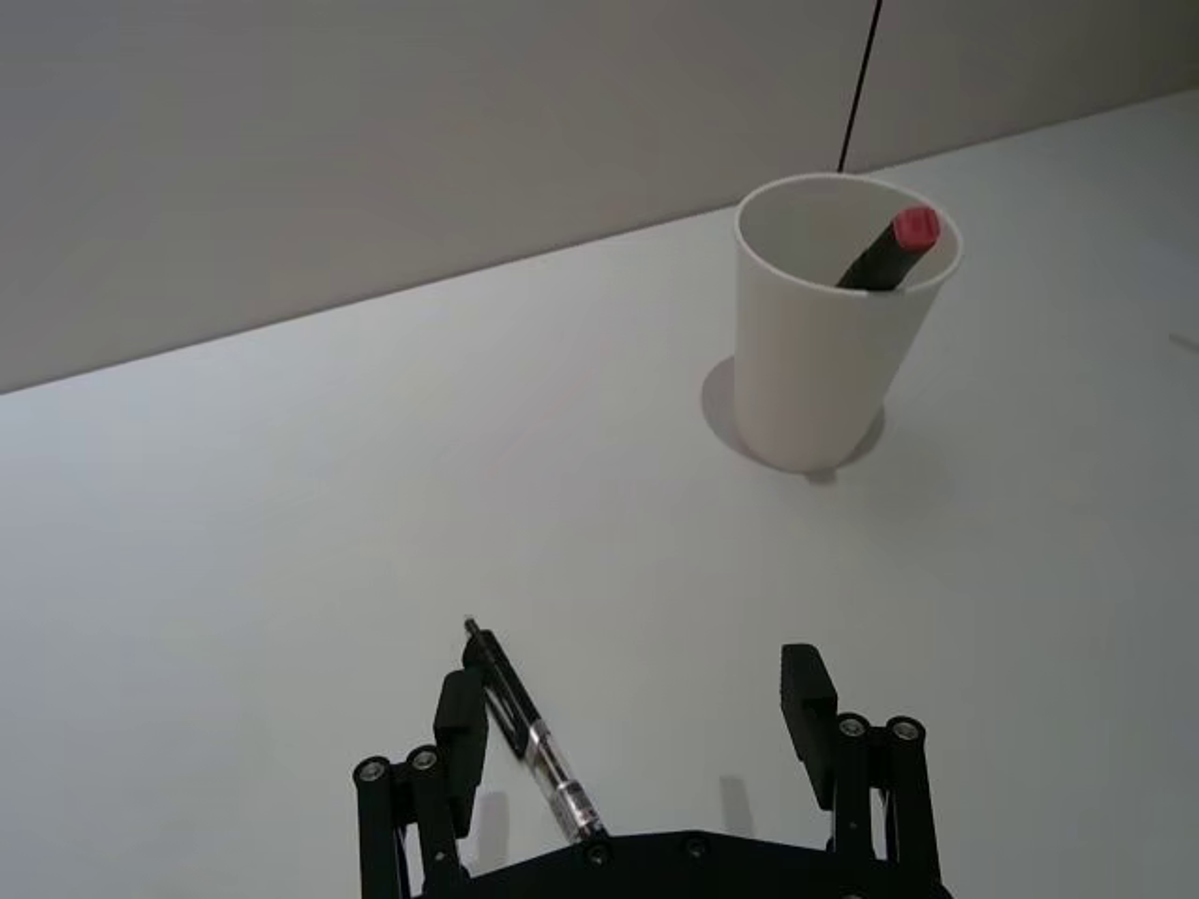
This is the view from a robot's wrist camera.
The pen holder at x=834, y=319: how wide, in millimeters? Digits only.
72
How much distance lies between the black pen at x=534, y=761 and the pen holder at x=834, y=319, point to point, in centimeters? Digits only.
19
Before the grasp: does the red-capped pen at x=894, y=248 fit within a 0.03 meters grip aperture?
yes
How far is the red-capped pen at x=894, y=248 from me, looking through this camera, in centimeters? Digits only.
24
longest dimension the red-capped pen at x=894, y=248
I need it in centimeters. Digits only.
4
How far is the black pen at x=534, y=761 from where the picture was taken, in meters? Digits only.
0.26
